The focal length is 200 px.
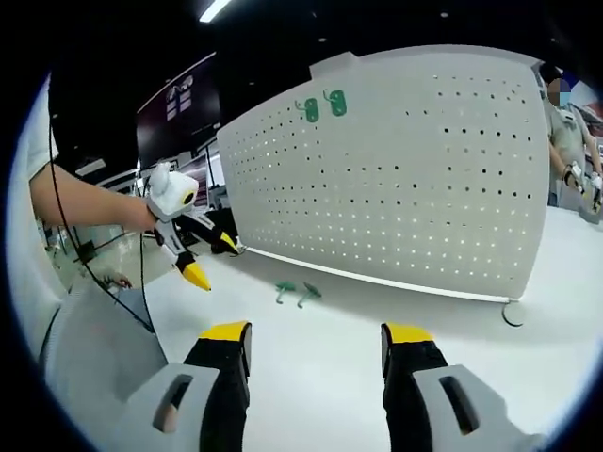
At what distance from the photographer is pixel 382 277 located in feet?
1.11

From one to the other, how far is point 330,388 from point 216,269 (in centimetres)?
43.8

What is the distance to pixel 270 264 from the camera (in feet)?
1.60

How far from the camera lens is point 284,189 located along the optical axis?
401mm

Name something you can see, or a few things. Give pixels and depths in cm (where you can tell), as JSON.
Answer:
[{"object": "green hooks", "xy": [287, 287], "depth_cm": 37.7}, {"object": "person", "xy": [565, 132]}]

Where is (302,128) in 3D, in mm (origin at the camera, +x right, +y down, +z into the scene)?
(-18, -182, 318)

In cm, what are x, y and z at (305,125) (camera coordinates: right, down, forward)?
(-1.3, -18.5, 31.3)

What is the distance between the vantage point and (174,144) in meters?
0.64

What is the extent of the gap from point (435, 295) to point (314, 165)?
0.31 m

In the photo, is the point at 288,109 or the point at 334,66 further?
the point at 334,66

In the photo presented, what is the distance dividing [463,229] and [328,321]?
0.796ft

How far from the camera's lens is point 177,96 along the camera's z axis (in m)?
0.54

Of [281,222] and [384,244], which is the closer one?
[384,244]

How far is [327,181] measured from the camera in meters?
0.33

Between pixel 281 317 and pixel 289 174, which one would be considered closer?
pixel 281 317

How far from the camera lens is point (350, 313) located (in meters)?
0.29

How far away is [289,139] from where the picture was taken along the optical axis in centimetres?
34.4

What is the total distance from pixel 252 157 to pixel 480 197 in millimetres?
451
